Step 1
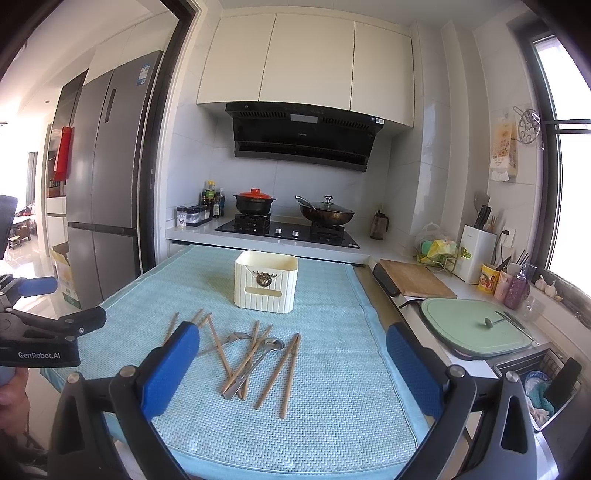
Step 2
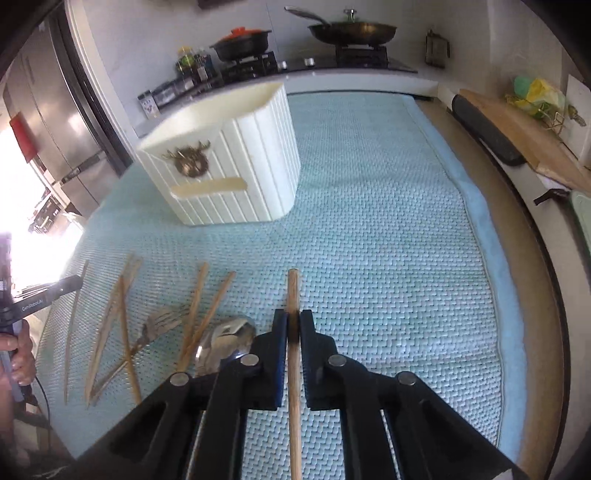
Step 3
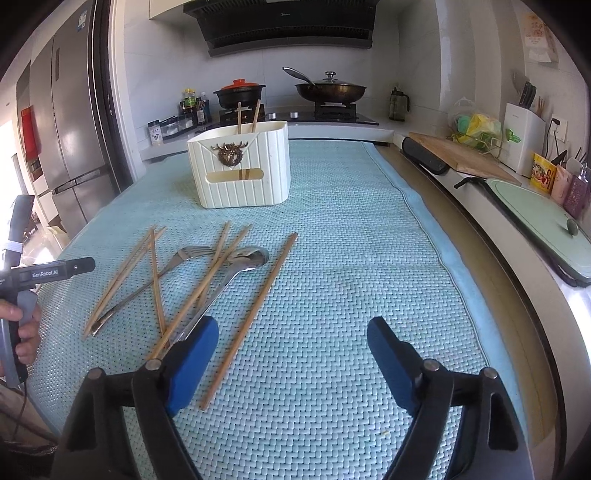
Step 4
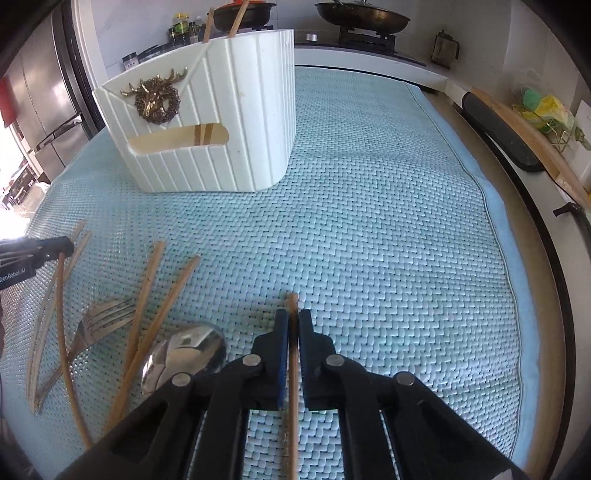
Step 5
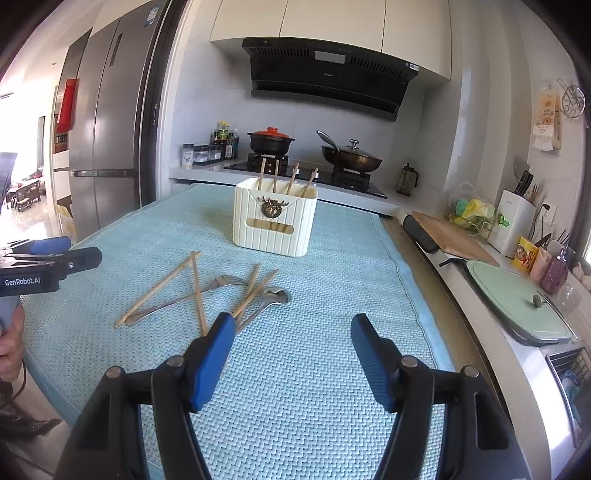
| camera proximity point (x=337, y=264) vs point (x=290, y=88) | point (x=337, y=264) |
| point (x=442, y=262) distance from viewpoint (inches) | 18 |
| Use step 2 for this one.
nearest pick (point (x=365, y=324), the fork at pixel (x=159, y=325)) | point (x=365, y=324) |
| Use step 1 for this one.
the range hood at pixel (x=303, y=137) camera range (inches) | 49 |
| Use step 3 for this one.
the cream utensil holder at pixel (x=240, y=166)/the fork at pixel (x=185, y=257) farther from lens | cream utensil holder |
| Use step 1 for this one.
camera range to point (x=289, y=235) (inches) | 46 |
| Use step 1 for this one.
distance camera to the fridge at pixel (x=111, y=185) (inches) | 37 |
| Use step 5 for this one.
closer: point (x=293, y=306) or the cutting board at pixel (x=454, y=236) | point (x=293, y=306) |
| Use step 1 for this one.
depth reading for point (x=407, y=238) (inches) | 43 |
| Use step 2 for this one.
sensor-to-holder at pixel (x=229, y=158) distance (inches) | 7 |
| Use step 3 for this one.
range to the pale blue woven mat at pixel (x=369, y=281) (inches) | 9 |
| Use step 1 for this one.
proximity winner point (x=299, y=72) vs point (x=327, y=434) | point (x=327, y=434) |
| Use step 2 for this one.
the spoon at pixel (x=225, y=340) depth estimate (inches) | 7 |
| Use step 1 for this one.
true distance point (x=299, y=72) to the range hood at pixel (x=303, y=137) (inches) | 17 |
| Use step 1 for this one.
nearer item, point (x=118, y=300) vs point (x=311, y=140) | point (x=118, y=300) |
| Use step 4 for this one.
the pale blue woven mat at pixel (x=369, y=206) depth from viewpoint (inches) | 7 |
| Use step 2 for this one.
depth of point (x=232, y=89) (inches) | 20 |
